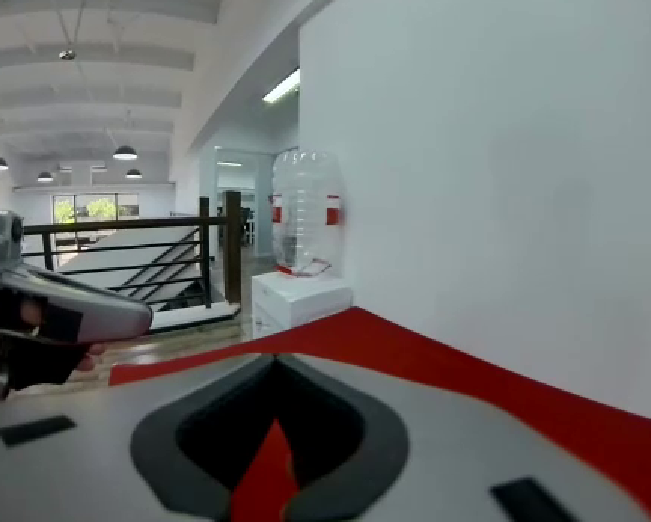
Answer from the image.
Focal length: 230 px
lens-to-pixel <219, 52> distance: 176 cm
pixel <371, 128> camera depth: 74 cm
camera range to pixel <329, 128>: 88 cm
